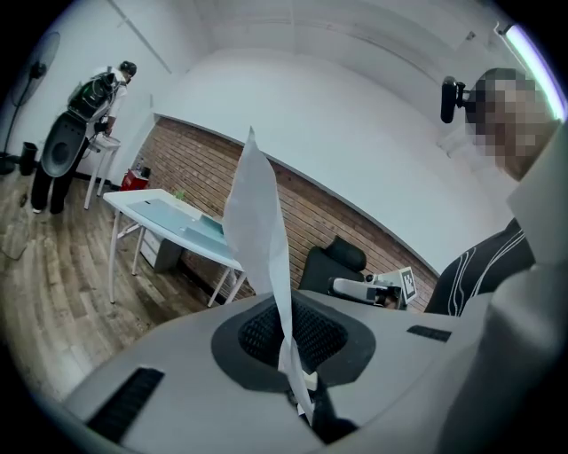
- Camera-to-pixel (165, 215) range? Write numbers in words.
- Fifty-two centimetres.
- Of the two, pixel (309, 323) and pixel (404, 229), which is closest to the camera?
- Pixel (309, 323).
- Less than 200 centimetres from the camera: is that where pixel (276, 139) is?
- Yep.
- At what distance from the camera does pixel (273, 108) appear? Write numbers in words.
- One hundred centimetres.
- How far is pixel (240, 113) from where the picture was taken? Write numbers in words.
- One hundred three centimetres.
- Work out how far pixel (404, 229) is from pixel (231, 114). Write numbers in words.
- One hundred eighty-nine centimetres.
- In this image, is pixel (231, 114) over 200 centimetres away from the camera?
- Nope.
